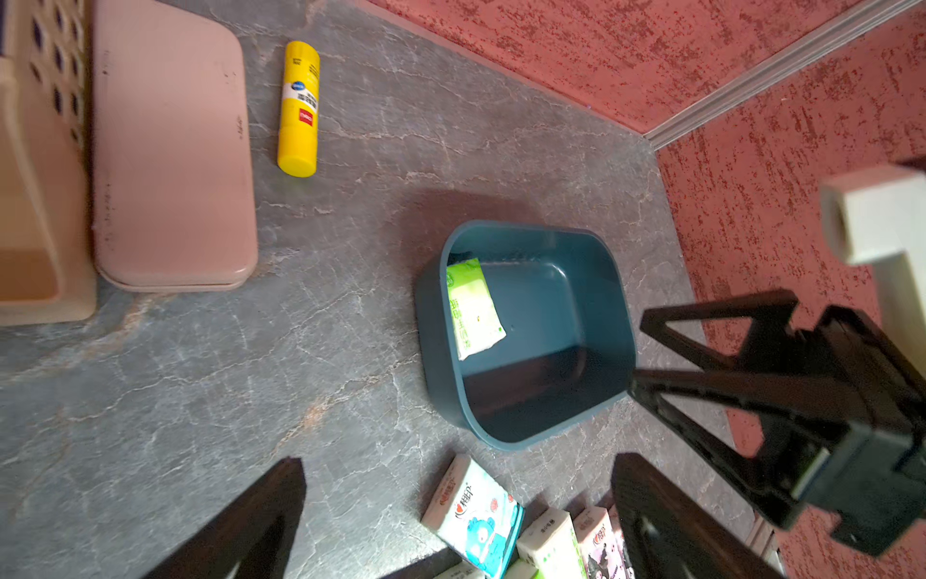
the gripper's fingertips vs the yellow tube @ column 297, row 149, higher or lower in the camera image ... lower
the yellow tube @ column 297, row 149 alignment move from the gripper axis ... left by 0.11 m and up by 0.07 m
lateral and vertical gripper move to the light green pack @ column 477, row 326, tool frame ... right by 0.02 m and down by 0.06 m
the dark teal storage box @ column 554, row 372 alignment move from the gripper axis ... right by 0.11 m and down by 0.16 m
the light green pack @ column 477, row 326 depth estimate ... 0.28 m
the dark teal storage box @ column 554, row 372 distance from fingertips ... 0.29 m
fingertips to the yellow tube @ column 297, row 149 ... 0.23 m
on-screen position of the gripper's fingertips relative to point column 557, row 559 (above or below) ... above
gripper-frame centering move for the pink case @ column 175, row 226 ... left by 0.15 m and up by 0.04 m
